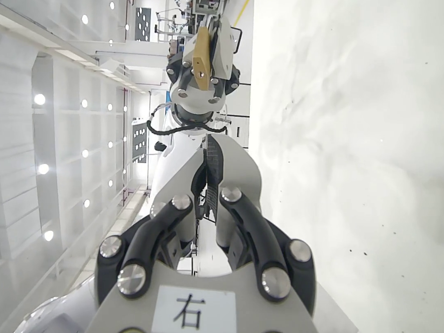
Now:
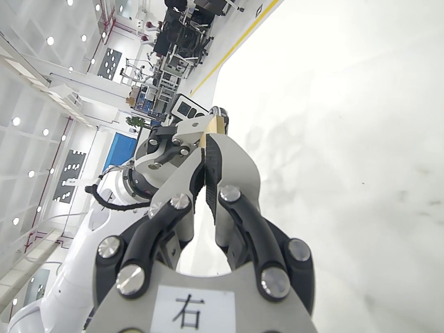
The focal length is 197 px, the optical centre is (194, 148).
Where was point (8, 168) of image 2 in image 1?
[92, 143]
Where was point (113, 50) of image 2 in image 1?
[141, 9]
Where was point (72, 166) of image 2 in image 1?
[139, 131]
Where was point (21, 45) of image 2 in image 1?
[63, 32]
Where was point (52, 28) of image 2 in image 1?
[81, 5]
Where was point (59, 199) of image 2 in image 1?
[137, 161]
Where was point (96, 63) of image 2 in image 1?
[130, 28]
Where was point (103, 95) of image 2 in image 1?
[146, 58]
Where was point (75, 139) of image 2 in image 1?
[134, 107]
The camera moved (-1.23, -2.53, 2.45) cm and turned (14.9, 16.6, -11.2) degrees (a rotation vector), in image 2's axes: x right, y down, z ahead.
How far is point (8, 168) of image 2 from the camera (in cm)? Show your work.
Same point in image 1: (92, 143)
Lens distortion: too large to triangulate
Depth by eye ≈ 380.1 cm
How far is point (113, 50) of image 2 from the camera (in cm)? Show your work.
Same point in image 1: (141, 9)
Lens distortion: too large to triangulate
Depth by eye ≈ 571.8 cm
